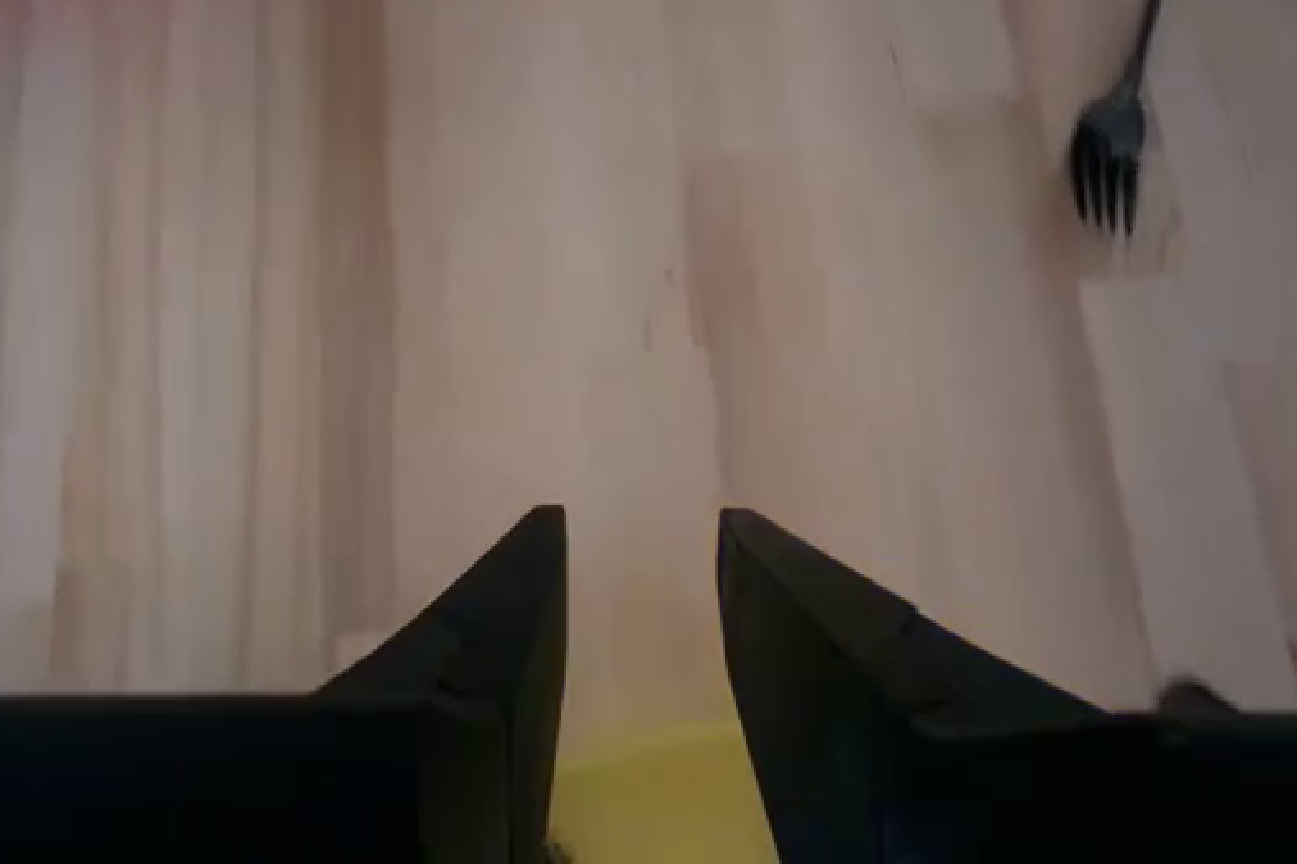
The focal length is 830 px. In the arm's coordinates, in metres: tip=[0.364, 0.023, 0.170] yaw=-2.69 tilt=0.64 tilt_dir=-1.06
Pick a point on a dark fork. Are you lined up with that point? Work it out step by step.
Dark fork: pixel (1108, 137)
Where the gripper would land if lowered vertically: (641, 620)
Error right in the picture ≈ 0.180 m
Error up in the picture ≈ 0.176 m
Picture right, in the arm's axes = (cos(yaw), sin(yaw)) = (cos(-2.69), sin(-2.69)) = (-0.900, -0.436)
Picture up, in the arm's axes = (-sin(yaw), cos(yaw)) = (0.436, -0.900)
Move = error right × picture right + error up × picture up = 0.180 × (-0.900, -0.436) + 0.176 × (0.436, -0.900) = (-0.085, -0.237) m
Goal = tip + move = (0.364, 0.023) + (-0.085, -0.237) = (0.279, -0.214) m
Distance to move = √((-0.085)² + (-0.237)²) = 0.252 m
Lined up (within 0.02 m)? 0.252 ≥ 0.02, so no
